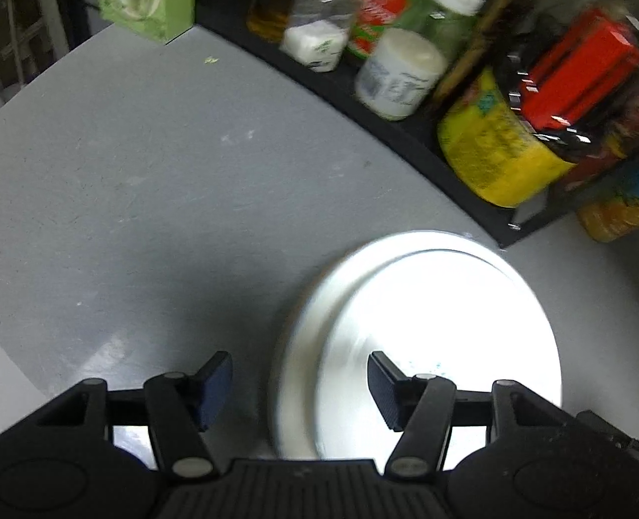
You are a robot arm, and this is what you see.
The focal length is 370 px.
**Verify: point (45, 211) has smaller depth from the camera than point (376, 109). Write 1 for yes and 0 for no.**
1

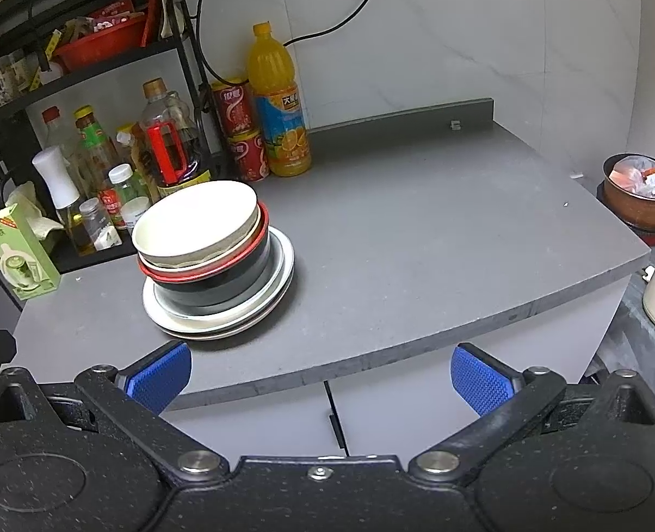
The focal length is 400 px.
**Verify: point (177, 200) has smaller depth from the camera than point (213, 54). Write 1 for yes and 0 for no.**
1

